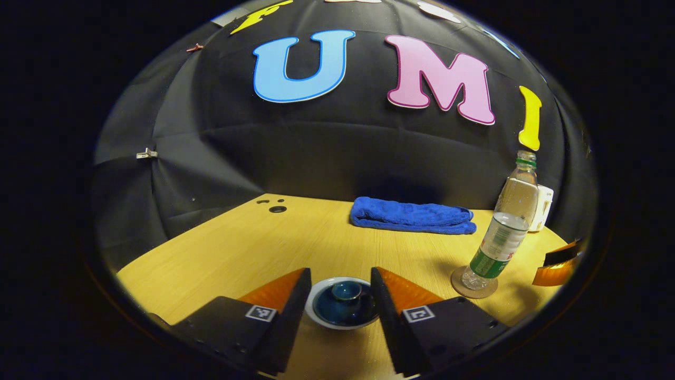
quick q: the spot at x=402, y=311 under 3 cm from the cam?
no
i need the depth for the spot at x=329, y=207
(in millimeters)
522 mm
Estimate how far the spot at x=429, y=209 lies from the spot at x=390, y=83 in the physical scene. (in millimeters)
421 mm
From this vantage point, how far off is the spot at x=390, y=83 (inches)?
13.4 in
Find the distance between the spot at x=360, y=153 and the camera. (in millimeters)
460 mm
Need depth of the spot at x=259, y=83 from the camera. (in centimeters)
37.1 cm
